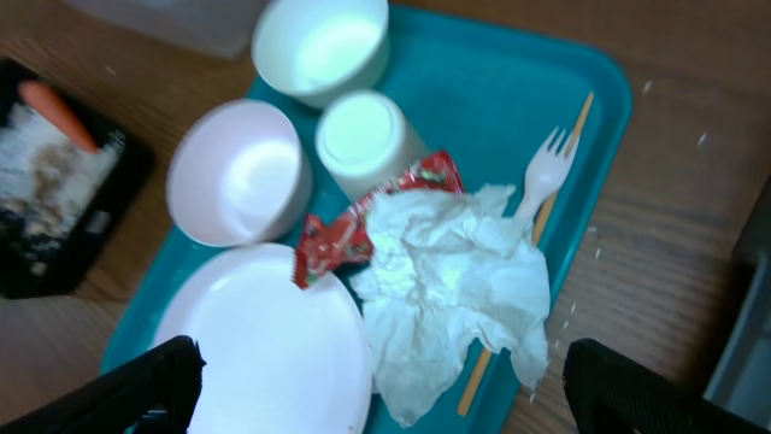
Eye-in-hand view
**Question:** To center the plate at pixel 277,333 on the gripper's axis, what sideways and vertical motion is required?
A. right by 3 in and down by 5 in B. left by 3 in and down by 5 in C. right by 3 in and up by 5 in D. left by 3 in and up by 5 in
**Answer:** B

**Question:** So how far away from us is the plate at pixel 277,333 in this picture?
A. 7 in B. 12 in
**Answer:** B

